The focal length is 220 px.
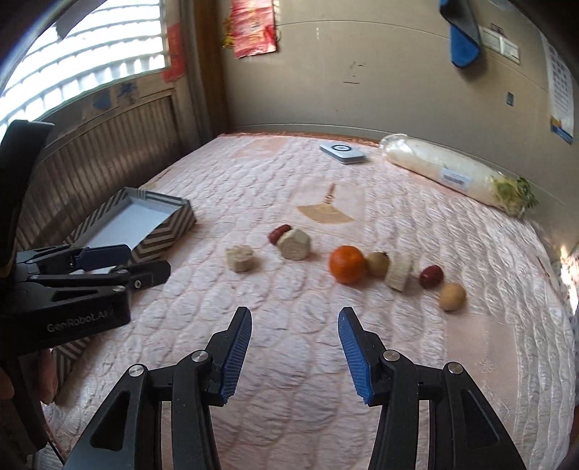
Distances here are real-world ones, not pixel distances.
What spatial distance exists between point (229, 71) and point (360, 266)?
2.817 feet

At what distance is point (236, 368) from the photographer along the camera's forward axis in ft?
0.261

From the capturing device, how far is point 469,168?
26.8 cm

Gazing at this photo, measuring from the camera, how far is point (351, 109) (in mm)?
591

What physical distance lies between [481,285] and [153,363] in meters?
0.340

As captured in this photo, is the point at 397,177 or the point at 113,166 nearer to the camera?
the point at 397,177

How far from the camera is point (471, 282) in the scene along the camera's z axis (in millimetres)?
185

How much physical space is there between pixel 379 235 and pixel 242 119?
2.494 feet

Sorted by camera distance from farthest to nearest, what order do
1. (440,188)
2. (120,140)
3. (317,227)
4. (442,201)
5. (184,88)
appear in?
1. (184,88)
2. (120,140)
3. (440,188)
4. (442,201)
5. (317,227)

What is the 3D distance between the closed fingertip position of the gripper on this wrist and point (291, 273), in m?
0.088

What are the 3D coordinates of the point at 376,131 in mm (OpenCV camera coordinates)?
(281, -415, 614)

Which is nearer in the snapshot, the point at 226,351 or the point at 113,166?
the point at 226,351

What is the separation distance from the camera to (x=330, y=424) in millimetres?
118

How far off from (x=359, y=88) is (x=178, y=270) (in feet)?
2.339

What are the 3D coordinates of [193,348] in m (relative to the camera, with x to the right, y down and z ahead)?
(-0.080, 0.076, 0.161)

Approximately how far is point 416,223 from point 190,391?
0.973 feet

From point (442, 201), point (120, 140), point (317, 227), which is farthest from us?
point (120, 140)

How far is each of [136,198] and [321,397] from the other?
1.369ft

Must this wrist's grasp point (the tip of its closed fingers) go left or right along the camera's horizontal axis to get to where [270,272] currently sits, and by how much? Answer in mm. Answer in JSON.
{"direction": "left", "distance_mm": 21}

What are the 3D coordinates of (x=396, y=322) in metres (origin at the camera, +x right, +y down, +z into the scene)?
(0.089, 0.056, 0.169)

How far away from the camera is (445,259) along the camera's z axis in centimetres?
21.1

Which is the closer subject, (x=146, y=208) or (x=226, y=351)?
(x=226, y=351)

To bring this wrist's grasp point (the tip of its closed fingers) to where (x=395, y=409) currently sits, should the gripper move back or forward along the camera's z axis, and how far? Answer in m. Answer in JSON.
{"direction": "back", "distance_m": 0.081}

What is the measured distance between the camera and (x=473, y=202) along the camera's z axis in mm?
292

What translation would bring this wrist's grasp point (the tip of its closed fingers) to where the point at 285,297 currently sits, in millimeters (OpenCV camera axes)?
(-6, -1, 67)

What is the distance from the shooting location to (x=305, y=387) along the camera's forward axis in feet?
0.458

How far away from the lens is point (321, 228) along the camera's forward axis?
0.852 ft
